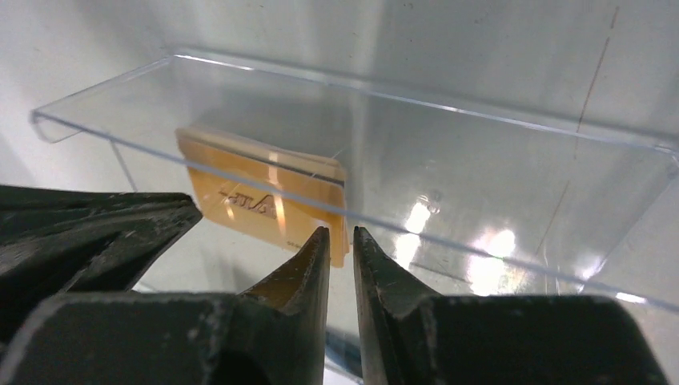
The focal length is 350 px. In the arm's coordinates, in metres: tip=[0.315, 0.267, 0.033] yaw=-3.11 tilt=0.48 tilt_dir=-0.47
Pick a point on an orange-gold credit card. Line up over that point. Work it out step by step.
Orange-gold credit card: at (281, 220)
Spot straight below the gripper: (361, 201)
Gap right in the picture ≈ -0.032 m
Gap up in the picture ≈ -0.006 m
Picture right, in the arm's axes = (cos(yaw), sin(yaw)) = (cos(-3.11), sin(-3.11)) = (-1.000, -0.032)
Picture up, in the arm's axes = (-sin(yaw), cos(yaw)) = (0.032, -1.000)
Move = gap right × picture right + gap up × picture up = -0.032 × (-1.000, -0.032) + (-0.006) × (0.032, -1.000) = (0.032, 0.007) m
Target = tip + move = (0.315, 0.267) + (0.032, 0.007) = (0.347, 0.274) m
Distance to move = √(0.032² + 0.007²) = 0.033 m
Lined up before the move (within 0.02 m)? 0.033 ≥ 0.02, so no
